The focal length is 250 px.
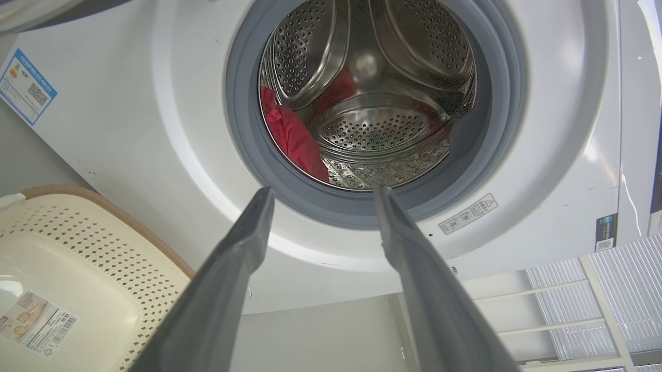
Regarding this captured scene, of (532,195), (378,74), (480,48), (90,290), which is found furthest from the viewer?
(378,74)

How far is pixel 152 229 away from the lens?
462mm

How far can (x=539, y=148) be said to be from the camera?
0.290 meters

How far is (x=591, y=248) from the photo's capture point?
0.337 metres

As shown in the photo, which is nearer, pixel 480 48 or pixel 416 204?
pixel 480 48

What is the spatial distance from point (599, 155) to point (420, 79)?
43.9cm

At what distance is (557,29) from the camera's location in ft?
0.744

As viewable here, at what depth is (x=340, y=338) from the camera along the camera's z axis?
972 mm

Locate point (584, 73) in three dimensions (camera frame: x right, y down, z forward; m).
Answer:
(0.252, -0.106, 0.237)

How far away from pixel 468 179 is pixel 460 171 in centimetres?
1.3

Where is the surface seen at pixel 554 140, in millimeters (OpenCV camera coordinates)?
(256, -46, 281)

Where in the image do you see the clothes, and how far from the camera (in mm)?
(292,136), 551 mm

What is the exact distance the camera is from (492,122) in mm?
282

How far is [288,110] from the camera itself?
1.902 feet

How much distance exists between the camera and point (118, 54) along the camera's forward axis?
288 millimetres

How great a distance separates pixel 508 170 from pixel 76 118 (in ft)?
1.943

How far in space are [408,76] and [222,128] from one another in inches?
19.29

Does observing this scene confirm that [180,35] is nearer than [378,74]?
Yes
